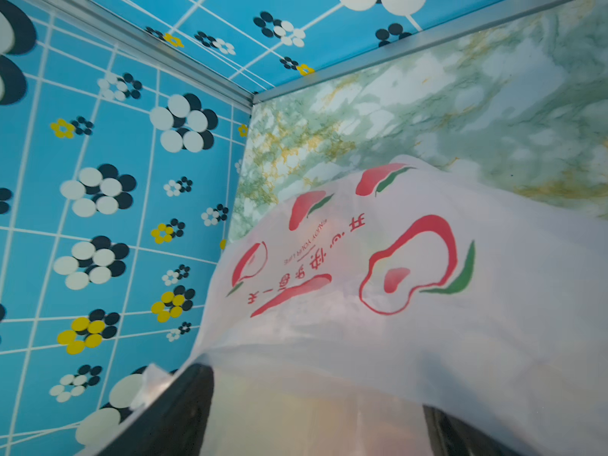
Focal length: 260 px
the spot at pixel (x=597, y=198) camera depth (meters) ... 0.19
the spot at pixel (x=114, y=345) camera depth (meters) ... 0.61
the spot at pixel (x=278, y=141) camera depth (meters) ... 0.53
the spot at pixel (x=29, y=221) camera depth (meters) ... 0.49
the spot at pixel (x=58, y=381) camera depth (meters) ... 0.56
